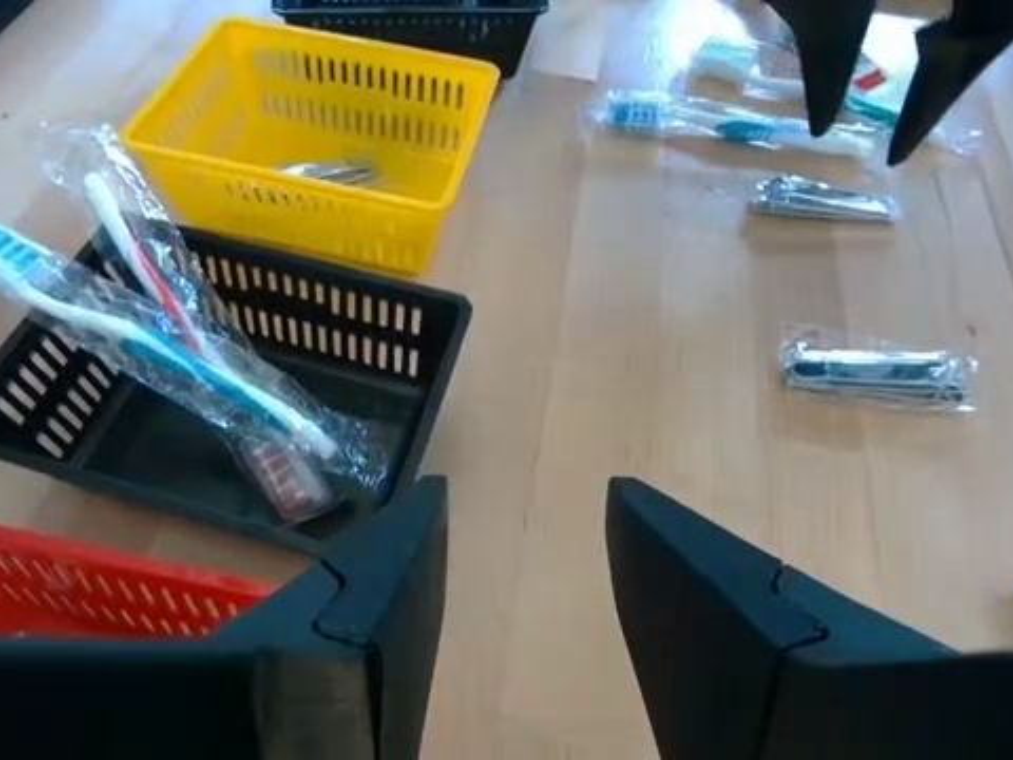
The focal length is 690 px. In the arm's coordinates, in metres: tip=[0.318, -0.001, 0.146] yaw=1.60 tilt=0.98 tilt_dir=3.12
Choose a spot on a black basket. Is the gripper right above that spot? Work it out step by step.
Black basket: at (393, 347)
Going straight down, the gripper lands at: (459, 706)
Gap right in the image ≈ -0.030 m
Gap up in the image ≈ 0.134 m
Image right, in the arm's axes = (cos(yaw), sin(yaw)) = (cos(1.60), sin(1.60)) = (-0.029, 1.000)
Image up, in the arm's axes = (-sin(yaw), cos(yaw)) = (-1.000, -0.029)
Move = gap right × image right + gap up × image up = -0.030 × (-0.029, 1.000) + 0.134 × (-1.000, -0.029) = (-0.133, -0.034) m
New position = tip + move = (0.318, -0.001) + (-0.133, -0.034) = (0.185, -0.035) m
Length of the move = √((-0.133)² + (-0.034)²) = 0.137 m
Lined up (within 0.02 m)? 0.137 ≥ 0.02, so no
